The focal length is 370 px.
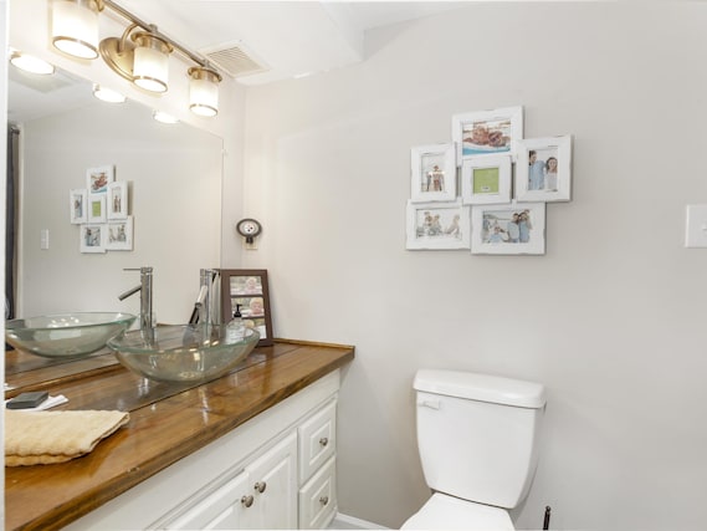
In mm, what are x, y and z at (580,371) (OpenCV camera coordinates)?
(824, 381, 1323)

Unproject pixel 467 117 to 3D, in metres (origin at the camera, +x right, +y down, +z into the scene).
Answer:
(0.46, -0.59, 1.47)

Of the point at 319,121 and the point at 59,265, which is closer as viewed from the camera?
the point at 59,265

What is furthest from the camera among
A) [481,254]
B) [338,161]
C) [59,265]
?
[338,161]

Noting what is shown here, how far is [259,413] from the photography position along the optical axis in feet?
3.55

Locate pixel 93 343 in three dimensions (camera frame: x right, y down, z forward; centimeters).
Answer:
(-87, 26, 125)

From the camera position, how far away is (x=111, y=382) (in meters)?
1.20

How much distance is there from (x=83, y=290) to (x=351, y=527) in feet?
4.79

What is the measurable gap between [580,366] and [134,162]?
180cm

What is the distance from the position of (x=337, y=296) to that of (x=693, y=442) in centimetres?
137

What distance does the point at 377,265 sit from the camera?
1.64 meters

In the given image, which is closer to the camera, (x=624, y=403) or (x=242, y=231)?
(x=624, y=403)

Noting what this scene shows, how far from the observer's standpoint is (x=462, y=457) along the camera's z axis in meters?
1.30

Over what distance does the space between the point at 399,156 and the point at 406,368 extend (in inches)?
36.0

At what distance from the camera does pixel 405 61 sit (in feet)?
5.24

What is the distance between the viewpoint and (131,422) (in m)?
0.93

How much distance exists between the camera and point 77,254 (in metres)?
1.20

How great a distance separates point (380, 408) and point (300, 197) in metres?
1.05

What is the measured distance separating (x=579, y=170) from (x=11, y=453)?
1.73 metres

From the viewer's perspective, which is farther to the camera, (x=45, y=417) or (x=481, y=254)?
(x=481, y=254)

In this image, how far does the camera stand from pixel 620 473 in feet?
4.18

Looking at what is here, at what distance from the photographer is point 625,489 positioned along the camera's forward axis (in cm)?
127

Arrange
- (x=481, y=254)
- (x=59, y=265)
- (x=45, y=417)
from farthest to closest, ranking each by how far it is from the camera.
(x=481, y=254), (x=59, y=265), (x=45, y=417)
